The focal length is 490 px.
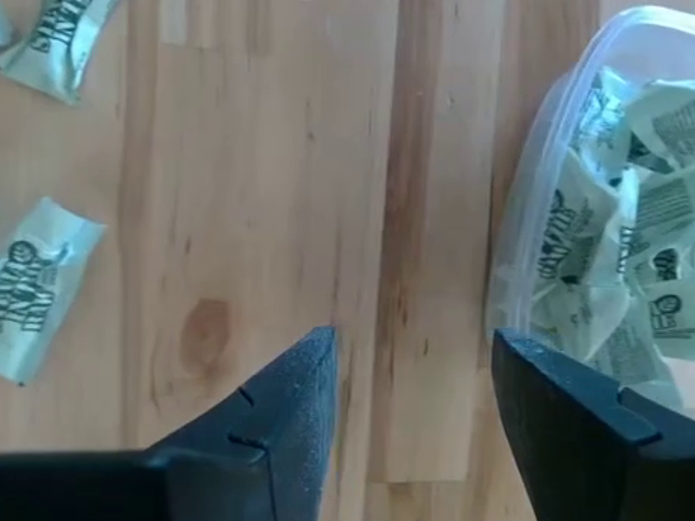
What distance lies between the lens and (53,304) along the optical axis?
0.571 feet

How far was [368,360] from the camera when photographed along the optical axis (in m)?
0.196

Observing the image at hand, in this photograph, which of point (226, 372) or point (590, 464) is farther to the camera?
point (226, 372)

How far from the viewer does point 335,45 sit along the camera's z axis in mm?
188

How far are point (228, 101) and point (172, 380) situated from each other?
0.348 ft

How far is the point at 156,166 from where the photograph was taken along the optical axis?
0.597 feet

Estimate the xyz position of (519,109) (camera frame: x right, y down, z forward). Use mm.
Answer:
(71, -63, 199)

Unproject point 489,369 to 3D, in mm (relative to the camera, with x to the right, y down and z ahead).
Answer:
(60, 46, 203)

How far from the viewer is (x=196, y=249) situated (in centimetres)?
18.5

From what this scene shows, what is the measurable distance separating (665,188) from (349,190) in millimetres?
112

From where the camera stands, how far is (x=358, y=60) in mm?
189

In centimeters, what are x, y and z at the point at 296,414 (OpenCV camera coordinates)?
(-0.7, 2.2, 7.1)

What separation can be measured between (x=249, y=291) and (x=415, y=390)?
0.256 feet

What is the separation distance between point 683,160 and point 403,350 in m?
0.125

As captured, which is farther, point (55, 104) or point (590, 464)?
point (55, 104)

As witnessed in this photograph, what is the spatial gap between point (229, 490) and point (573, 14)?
224 mm

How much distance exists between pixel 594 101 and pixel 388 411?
143 mm

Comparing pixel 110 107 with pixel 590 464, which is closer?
pixel 590 464

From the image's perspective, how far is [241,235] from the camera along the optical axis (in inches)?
7.37

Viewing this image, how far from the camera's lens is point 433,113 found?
7.65 inches

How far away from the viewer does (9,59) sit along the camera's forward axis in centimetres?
17.0
